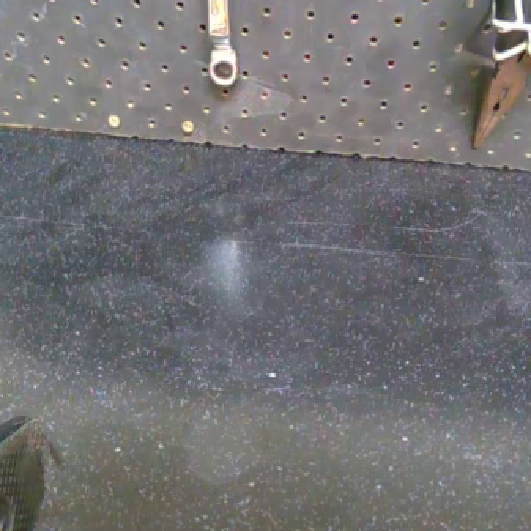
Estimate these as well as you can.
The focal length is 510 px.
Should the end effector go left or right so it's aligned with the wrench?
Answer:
left
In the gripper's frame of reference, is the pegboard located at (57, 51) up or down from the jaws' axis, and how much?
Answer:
up 4.7 centimeters
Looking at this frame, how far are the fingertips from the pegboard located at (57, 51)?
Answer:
about 32.2 centimeters
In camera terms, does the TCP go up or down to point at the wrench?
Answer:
up
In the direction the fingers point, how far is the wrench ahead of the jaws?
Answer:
about 26.4 centimeters
